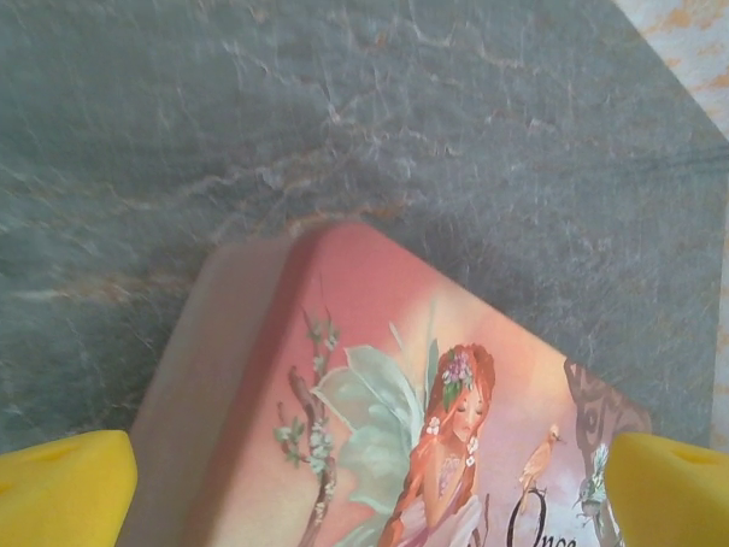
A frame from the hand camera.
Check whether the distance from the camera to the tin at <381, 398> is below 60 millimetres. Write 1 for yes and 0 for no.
0
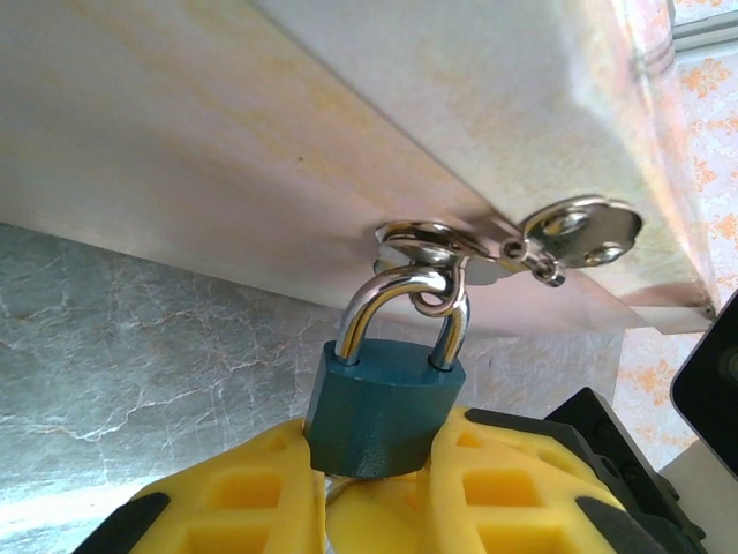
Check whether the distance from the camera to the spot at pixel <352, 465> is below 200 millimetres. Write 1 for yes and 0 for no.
1
